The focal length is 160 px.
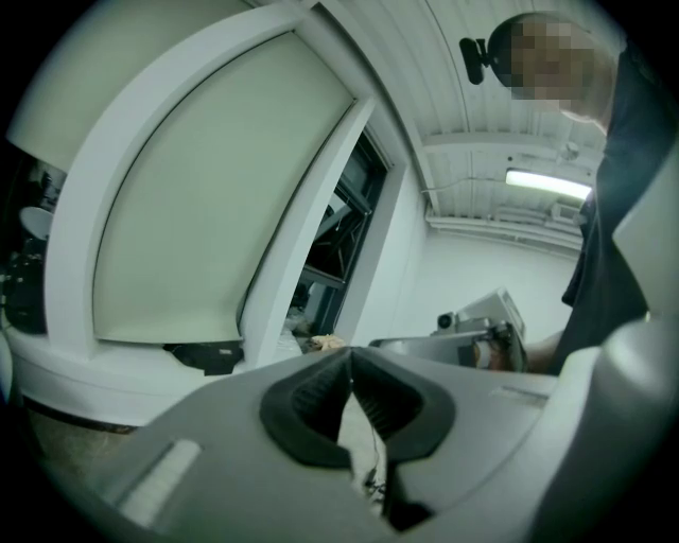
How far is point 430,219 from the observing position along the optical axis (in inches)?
86.09

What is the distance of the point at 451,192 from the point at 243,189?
2447 mm

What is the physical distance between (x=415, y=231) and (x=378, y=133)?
1252 millimetres

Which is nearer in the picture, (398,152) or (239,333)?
(239,333)

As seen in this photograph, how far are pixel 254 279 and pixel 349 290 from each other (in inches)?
32.30

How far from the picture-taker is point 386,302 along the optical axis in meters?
1.670

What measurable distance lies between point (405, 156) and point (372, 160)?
13.89 inches

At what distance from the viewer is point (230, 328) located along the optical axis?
29.58 inches

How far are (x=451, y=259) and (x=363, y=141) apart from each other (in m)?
2.066

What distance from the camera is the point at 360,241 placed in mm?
1497

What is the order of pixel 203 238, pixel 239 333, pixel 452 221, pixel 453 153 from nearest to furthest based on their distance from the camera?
pixel 203 238 → pixel 239 333 → pixel 453 153 → pixel 452 221

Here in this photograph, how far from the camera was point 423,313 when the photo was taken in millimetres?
2254

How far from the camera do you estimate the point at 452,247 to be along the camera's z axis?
7.432ft

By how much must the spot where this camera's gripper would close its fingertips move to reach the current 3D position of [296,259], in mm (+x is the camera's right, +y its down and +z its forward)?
(-242, -108, 640)

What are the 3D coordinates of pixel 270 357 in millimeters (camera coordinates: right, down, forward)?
(-390, 456, 726)

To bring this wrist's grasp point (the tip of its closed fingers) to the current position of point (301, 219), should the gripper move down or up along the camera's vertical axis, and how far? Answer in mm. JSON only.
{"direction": "up", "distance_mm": 312}

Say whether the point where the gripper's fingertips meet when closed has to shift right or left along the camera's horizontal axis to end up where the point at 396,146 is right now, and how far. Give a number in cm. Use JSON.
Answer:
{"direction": "right", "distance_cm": 50.2}

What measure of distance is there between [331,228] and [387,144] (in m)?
1.052

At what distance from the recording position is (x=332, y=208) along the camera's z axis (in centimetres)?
161.8

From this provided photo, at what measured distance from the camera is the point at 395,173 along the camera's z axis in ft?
4.957

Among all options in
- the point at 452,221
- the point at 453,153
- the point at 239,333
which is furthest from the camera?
the point at 452,221

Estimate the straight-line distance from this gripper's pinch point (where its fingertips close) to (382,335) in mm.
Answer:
1882

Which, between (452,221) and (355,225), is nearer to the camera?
(355,225)

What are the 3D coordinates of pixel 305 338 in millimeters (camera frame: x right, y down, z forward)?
(-335, 574, 1256)

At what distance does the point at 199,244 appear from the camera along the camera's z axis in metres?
0.537

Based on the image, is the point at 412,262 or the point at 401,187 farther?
the point at 412,262

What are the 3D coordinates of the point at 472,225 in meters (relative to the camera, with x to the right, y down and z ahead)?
(1.816, -0.646, 1.872)
